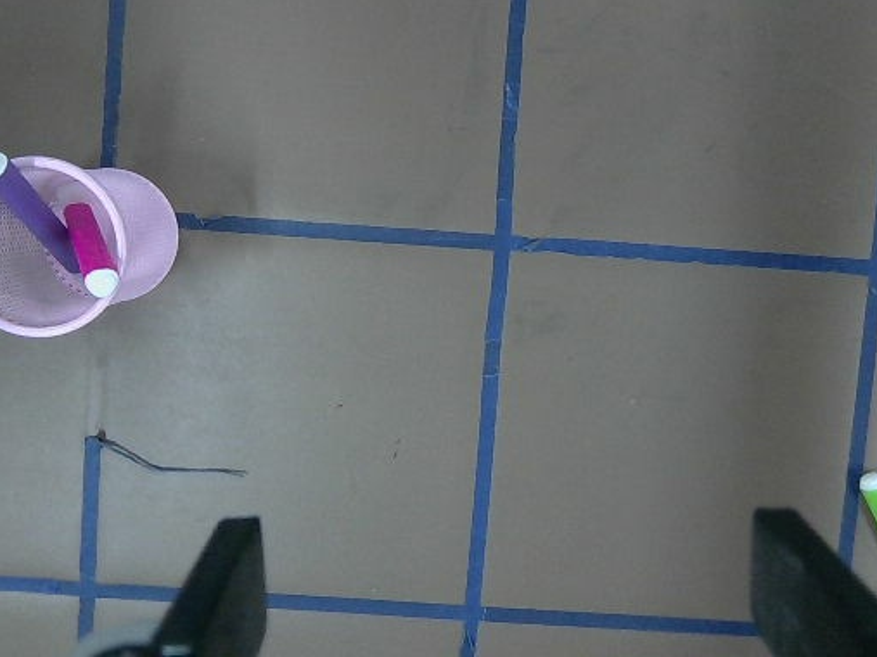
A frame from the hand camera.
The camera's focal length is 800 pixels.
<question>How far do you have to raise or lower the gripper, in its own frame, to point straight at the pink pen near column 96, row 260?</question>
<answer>Up: 22mm.</answer>
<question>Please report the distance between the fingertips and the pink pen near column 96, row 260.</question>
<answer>304mm.</answer>
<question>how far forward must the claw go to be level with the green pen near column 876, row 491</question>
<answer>333mm.</answer>
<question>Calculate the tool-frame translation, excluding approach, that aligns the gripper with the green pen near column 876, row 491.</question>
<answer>Right: 260mm, then down: 137mm.</answer>
